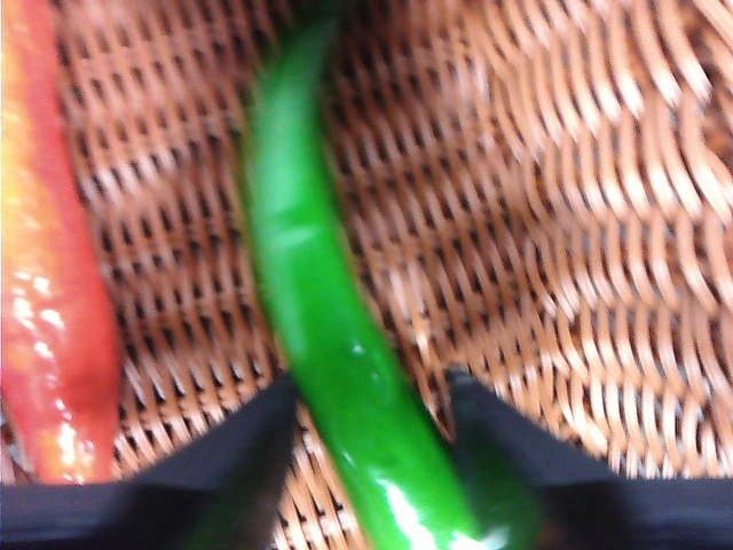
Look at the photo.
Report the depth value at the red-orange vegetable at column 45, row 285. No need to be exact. approx. 12 cm
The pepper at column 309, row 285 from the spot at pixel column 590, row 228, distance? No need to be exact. approx. 7 cm
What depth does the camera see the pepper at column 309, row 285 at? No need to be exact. approx. 12 cm
